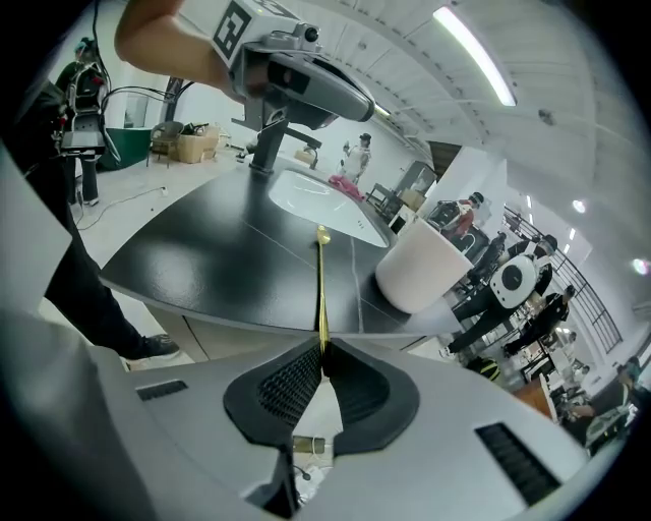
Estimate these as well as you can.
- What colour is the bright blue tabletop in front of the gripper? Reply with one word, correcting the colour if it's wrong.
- Black
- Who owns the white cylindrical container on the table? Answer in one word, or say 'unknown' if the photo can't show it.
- Unknown
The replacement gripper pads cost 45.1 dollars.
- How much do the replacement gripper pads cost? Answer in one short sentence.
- The replacement gripper pads cost 45.1 dollars.
- I'd like the distance from the camera to the spoon at (320,290). Answer in centimetres. Answer in JSON.
- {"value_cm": 13.9}
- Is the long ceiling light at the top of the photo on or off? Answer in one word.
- On
